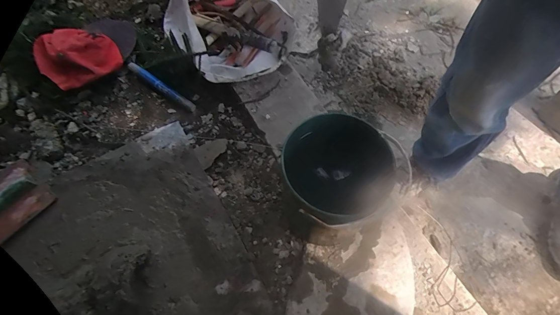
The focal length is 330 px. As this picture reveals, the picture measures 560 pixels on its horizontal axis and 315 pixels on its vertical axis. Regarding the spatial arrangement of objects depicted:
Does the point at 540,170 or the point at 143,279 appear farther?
the point at 540,170

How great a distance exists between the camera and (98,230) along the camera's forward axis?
0.69 meters

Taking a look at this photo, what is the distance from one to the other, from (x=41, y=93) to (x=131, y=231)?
458mm

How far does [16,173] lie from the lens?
73.2 cm

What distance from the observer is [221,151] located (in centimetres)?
76.9

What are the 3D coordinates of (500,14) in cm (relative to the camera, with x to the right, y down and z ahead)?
(30.3, -19.6, 44.8)

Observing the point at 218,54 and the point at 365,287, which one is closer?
the point at 365,287

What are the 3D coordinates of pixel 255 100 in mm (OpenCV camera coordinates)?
(-61, -139, 793)

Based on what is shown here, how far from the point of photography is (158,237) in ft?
2.25

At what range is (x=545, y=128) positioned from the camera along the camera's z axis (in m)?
1.03

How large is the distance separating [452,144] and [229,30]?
57.4 centimetres

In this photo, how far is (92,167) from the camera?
2.450 feet

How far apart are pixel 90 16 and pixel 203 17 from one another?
0.44m

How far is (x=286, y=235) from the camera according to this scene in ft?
2.21

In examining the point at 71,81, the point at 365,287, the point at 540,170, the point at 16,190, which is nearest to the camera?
the point at 365,287

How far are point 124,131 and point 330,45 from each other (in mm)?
536

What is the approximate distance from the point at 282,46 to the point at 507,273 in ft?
2.71

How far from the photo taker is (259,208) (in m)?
0.72

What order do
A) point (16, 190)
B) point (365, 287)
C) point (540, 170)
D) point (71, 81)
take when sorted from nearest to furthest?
point (365, 287)
point (16, 190)
point (71, 81)
point (540, 170)

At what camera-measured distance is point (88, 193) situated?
724 millimetres

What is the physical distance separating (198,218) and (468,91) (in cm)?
56.4

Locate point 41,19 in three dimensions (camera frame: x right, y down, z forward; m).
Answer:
(-0.690, -0.398, 0.943)

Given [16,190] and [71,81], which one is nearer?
[16,190]
